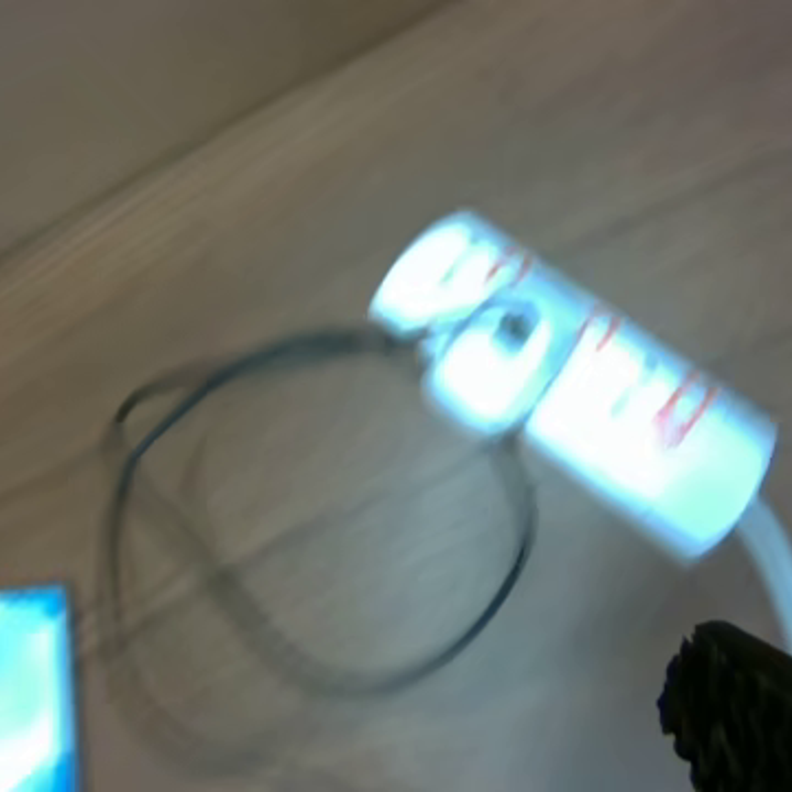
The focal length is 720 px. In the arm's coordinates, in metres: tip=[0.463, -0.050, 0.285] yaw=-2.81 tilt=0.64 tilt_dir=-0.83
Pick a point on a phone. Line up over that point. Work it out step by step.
Phone: at (23, 746)
Where the gripper would land: (506, 543)
Offset right in the picture ~ -0.297 m
Offset up in the picture ~ -0.132 m
Picture right, in the arm's axes = (cos(yaw), sin(yaw)) = (cos(-2.81), sin(-2.81)) = (-0.946, -0.326)
Picture up, in the arm's axes = (-sin(yaw), cos(yaw)) = (0.326, -0.946)
Move = offset right * picture right + offset up * picture up = -0.297 * (-0.946, -0.326) + (-0.132) * (0.326, -0.946) = (0.238, 0.222) m
New position = tip + move = (0.463, -0.050) + (0.238, 0.222) = (0.701, 0.172) m
Length of the move = sqrt(0.238**2 + 0.222**2) = 0.325 m
Lined up before the move (within 0.02 m)? 0.325 >= 0.02, so no
